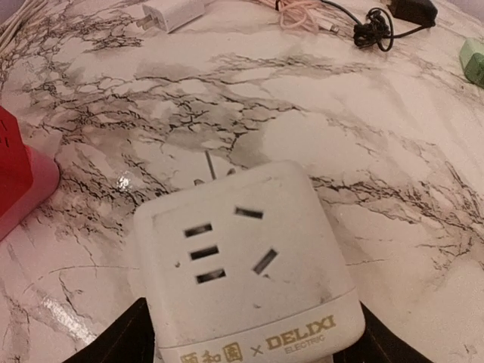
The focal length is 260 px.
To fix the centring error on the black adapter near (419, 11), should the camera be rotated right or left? right
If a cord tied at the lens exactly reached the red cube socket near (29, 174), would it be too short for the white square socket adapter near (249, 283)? no
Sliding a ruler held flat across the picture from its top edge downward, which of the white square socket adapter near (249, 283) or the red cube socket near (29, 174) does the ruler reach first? the red cube socket
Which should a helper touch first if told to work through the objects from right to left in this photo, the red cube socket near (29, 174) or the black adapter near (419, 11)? the black adapter
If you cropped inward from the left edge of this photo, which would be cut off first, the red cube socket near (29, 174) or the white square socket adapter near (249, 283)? the red cube socket
